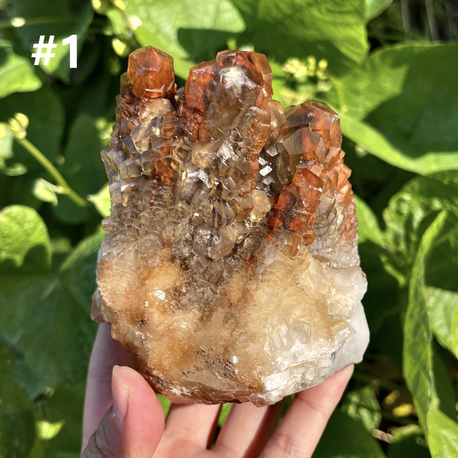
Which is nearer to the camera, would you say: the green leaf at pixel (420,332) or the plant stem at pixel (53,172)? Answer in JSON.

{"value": "green leaf"}

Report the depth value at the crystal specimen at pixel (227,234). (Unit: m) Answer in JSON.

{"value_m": 0.250}

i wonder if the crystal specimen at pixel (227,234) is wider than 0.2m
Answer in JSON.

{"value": false}

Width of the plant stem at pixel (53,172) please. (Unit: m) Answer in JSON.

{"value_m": 0.004}

